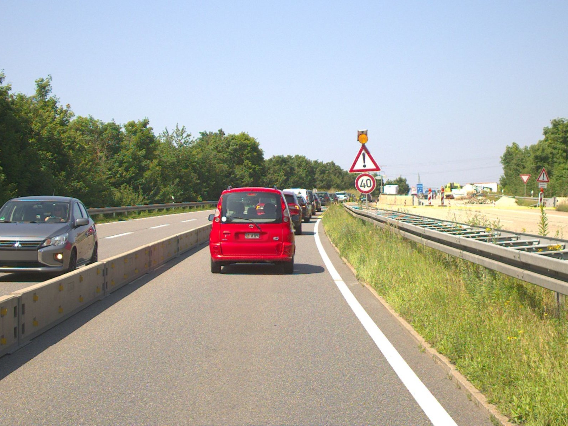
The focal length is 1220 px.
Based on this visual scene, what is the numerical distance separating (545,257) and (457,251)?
16.6 feet

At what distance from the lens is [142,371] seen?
34.6ft

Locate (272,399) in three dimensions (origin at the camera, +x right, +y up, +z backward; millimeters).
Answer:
(-87, -1390, -9133)

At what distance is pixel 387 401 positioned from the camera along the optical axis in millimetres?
9087

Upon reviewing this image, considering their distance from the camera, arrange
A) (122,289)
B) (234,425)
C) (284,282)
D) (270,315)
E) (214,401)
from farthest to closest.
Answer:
(284,282) → (122,289) → (270,315) → (214,401) → (234,425)

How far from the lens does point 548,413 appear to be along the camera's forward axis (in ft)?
24.9

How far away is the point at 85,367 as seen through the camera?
10801 millimetres

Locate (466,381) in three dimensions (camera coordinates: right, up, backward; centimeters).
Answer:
(145, -133, -965)

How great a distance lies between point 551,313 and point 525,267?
1.78ft

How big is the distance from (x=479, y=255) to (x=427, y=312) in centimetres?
152

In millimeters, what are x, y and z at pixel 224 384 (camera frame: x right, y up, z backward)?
(-485, -1392, -9913)

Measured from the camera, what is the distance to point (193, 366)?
1086 centimetres

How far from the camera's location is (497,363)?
9487mm

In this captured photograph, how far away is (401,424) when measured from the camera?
815 cm

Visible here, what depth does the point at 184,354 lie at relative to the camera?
1170 cm

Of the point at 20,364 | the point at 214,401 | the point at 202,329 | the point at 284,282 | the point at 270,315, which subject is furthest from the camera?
the point at 284,282

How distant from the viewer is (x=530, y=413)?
7.71 m

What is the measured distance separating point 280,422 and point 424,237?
14.3 metres

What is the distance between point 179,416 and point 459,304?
20.2 ft

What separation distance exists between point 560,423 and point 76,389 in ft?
13.3

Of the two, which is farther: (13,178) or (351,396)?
(13,178)

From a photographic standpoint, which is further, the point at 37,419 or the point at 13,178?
the point at 13,178

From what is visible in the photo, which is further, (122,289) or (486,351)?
(122,289)
